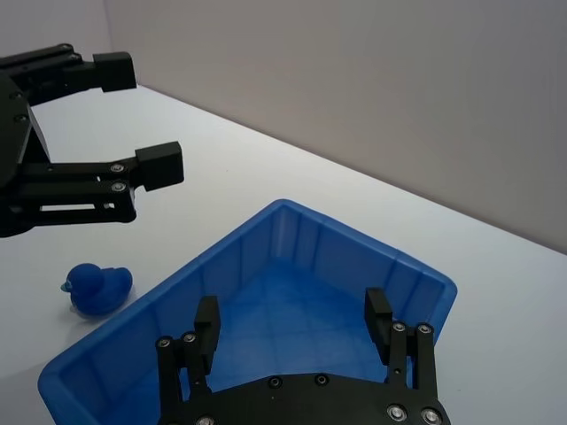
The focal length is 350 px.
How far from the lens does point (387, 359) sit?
0.15 m

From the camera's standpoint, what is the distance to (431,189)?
19.92 inches

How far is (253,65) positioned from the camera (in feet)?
1.92

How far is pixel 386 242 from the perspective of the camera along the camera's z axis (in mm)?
422

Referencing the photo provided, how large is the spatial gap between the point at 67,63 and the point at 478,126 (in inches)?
17.34

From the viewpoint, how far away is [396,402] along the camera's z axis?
0.339ft

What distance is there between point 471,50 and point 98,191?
0.44 meters

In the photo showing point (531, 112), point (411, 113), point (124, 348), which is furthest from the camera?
point (411, 113)

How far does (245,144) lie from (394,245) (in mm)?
301

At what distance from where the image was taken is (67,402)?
7.18 inches

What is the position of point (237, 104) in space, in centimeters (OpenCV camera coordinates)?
(-8.1, -20.2, 64.4)

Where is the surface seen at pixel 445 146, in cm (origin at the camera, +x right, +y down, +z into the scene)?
(22.0, -9.0, 46.7)

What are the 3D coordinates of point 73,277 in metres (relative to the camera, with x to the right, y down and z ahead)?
(-0.171, 0.053, 0.285)

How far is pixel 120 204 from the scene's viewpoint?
0.437ft

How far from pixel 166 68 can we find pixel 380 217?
21.12 inches

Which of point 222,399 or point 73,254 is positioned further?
point 73,254

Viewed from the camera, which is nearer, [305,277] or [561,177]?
[305,277]

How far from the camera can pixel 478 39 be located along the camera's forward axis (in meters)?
0.39

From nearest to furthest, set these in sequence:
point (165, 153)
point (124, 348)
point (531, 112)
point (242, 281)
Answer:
point (165, 153)
point (124, 348)
point (242, 281)
point (531, 112)

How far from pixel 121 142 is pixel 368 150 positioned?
1.281 ft

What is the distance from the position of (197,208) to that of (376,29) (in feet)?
1.07

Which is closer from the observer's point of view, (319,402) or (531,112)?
(319,402)

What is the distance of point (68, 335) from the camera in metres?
0.29
